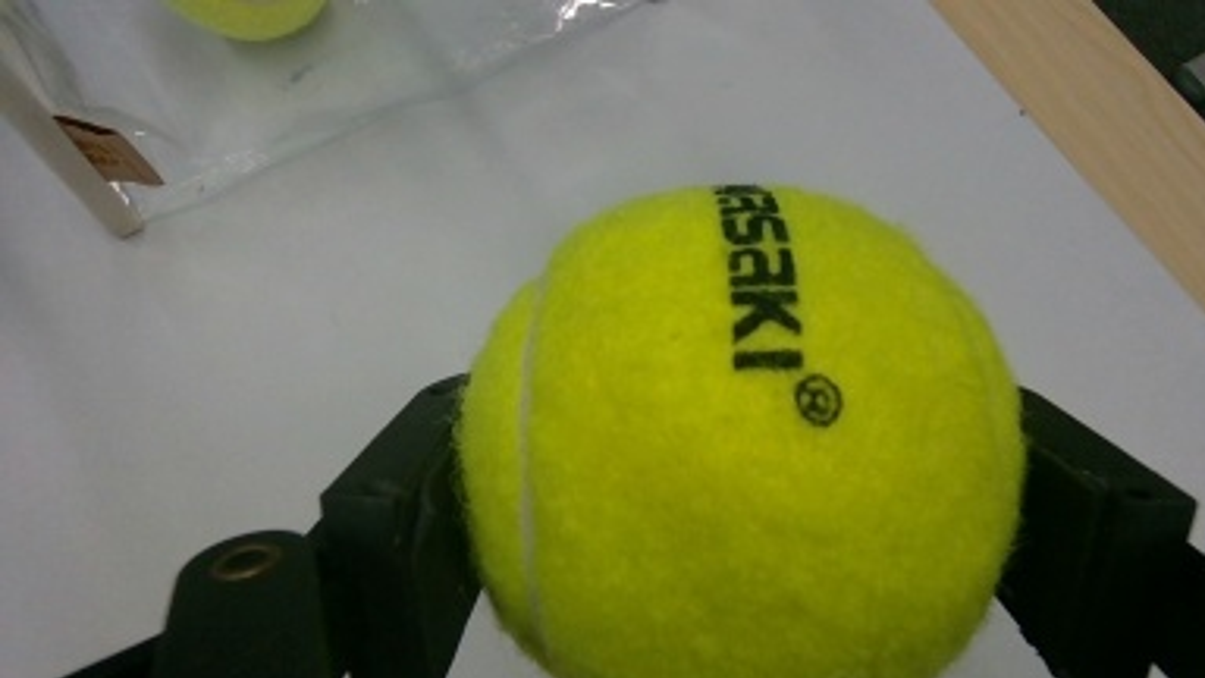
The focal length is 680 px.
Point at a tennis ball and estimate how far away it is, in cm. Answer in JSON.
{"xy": [742, 447], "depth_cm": 6.0}
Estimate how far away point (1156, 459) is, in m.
0.262
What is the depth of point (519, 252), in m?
0.269
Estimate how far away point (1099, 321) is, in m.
0.276
